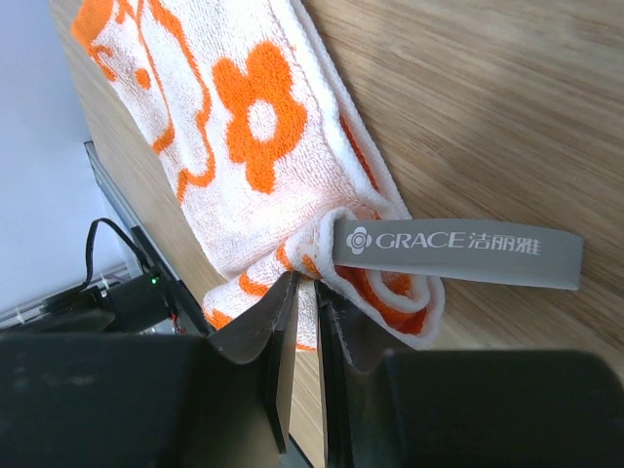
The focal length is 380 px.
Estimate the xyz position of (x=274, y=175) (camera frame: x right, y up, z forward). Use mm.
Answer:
(-15, 22, 143)

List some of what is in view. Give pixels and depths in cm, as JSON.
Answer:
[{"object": "grey label", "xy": [458, 252], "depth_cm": 9.0}, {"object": "loose roll", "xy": [390, 283], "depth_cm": 12.0}]

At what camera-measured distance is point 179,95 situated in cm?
17.5

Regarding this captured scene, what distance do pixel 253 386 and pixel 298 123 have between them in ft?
0.301

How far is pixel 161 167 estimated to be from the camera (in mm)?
311

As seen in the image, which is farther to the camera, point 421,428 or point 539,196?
point 539,196

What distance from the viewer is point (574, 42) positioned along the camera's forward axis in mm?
66

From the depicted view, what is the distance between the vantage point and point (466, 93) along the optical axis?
0.085m

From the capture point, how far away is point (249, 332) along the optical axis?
8.5 centimetres

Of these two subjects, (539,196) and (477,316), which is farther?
(477,316)

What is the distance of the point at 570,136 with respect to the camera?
7.2cm

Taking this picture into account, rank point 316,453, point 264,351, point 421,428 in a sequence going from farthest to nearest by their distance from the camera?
point 316,453 → point 264,351 → point 421,428

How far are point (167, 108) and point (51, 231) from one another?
60.6 centimetres

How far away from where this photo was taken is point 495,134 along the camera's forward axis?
0.083 metres

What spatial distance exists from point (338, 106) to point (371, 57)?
0.055ft

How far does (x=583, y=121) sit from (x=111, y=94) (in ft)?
1.258

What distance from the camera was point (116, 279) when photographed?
74.9 cm

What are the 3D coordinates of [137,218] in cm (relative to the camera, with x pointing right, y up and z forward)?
(-22.3, 1.9, 48.3)
